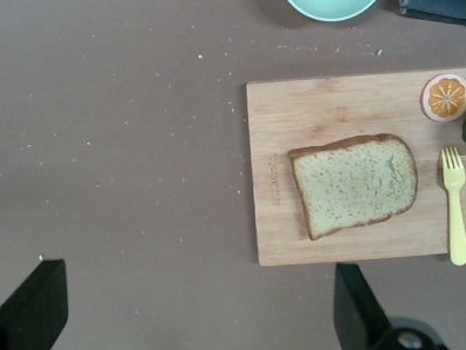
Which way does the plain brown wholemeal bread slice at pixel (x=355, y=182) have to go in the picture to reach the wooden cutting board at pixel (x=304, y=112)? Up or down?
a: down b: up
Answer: b: up
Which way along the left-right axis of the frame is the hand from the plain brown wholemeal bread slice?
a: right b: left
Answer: b: left
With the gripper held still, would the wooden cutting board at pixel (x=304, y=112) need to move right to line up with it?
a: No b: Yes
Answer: a: No
